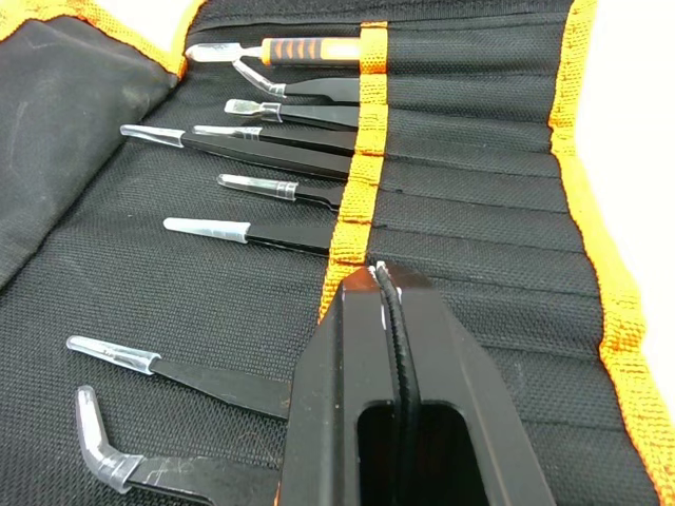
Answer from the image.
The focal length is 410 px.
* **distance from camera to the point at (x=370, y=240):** 10.5 cm
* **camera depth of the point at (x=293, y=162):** 12.2 cm
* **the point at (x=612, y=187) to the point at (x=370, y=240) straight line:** 6.9 cm
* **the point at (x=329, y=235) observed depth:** 10.7 cm
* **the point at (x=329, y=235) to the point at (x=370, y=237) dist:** 1.1 cm
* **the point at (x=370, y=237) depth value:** 10.6 cm
